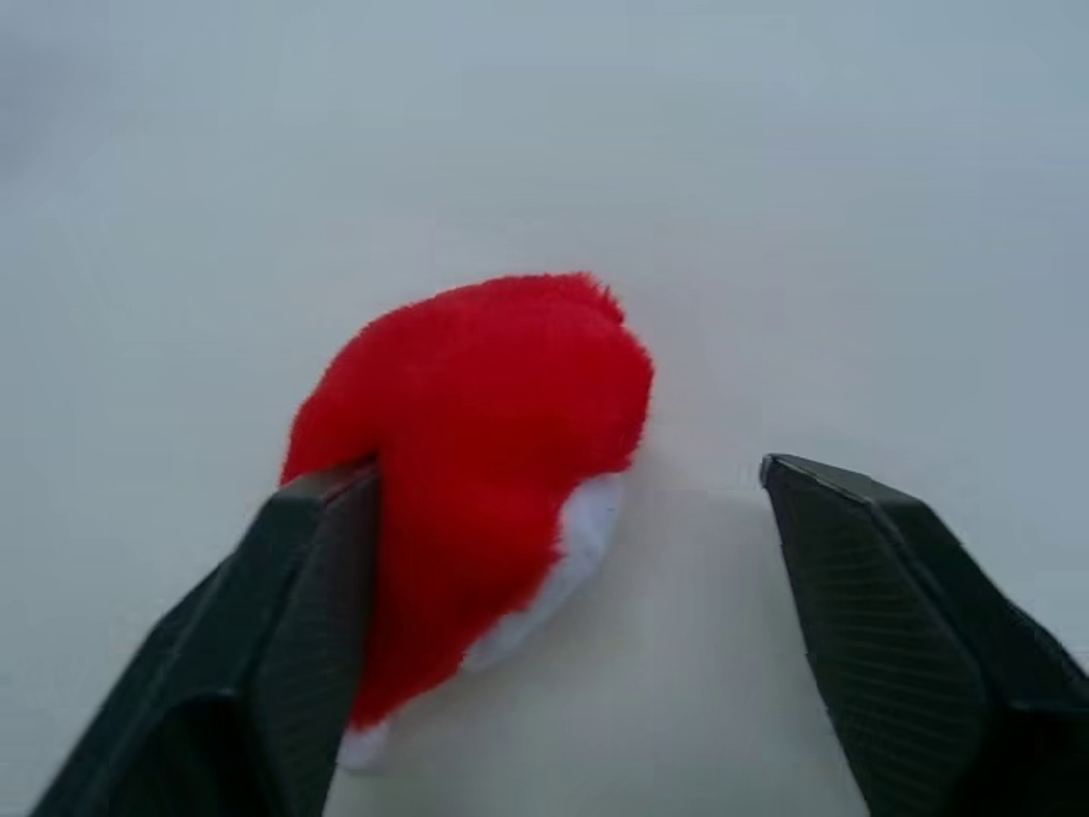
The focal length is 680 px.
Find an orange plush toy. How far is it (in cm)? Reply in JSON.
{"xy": [497, 395], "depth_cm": 8.7}
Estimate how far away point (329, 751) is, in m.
0.070
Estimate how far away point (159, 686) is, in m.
0.058
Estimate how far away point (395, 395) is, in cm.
8.8
